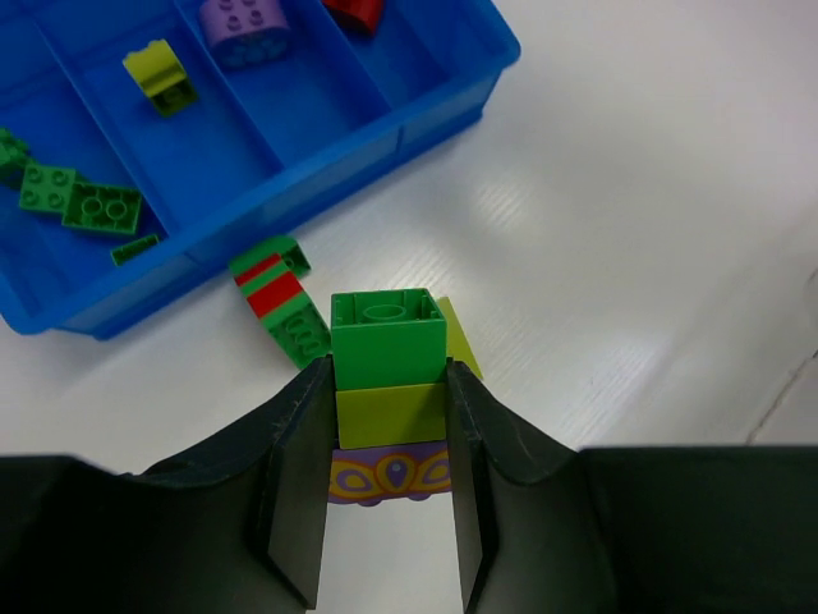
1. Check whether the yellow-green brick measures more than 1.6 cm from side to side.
Yep.
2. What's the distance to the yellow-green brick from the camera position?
33.6 cm.
